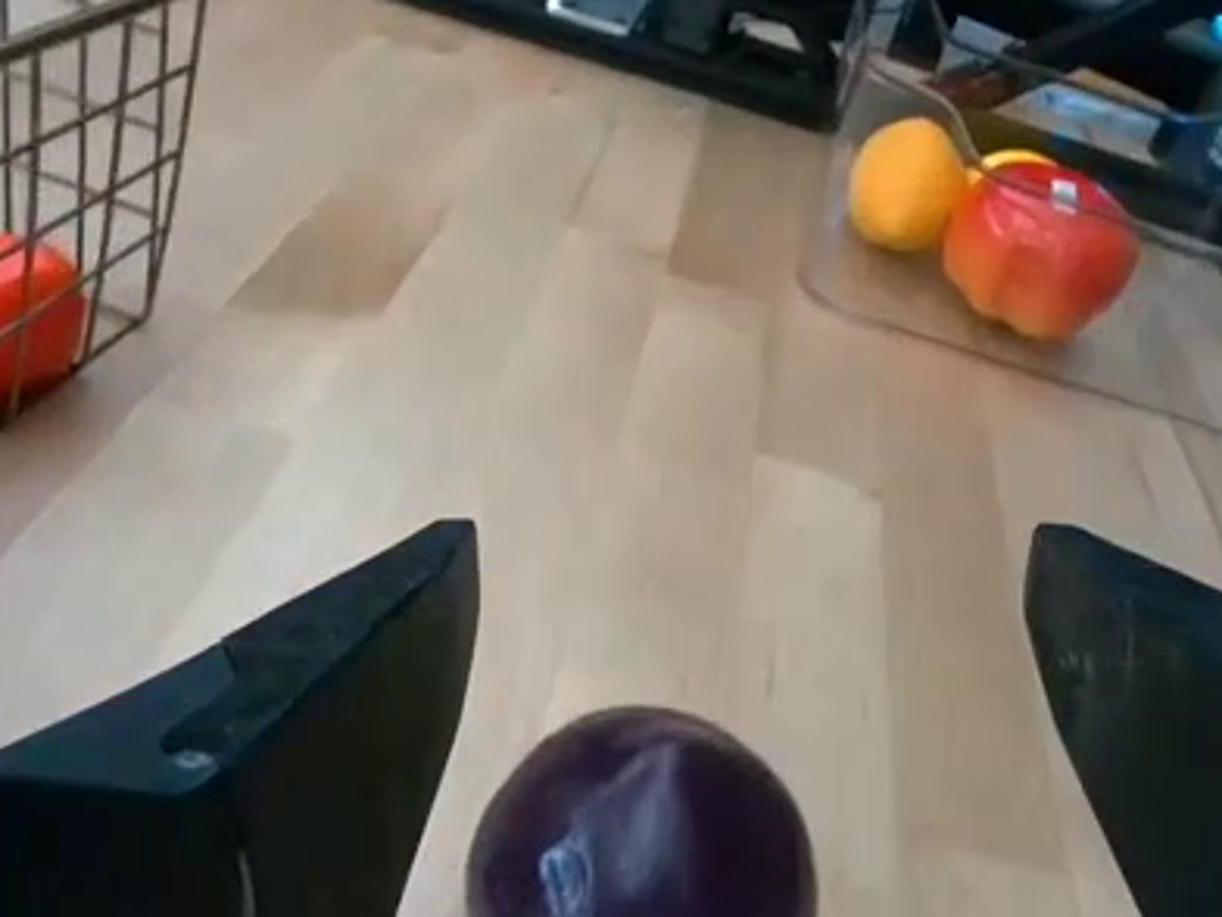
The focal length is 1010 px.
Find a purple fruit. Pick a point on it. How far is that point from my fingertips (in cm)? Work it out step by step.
Where the fingertips would meet: at (760, 571), depth: about 11.0 cm
Purple fruit: at (634, 828), depth: about 19.0 cm
Ahead = object depth - fingertip depth = 19.0 - 11.0 = 8.0 cm
Right of the fingertips: about -1.6 cm
Down from the fingertips: about 6.3 cm
Distance = sqrt(ahead^2 + right^2 + down^2) = sqrt(8.0^2 + (-1.6)^2 + 6.3^2) = 10.3 cm
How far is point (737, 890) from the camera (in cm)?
18.9
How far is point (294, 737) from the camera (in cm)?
6.7
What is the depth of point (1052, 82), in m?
0.602
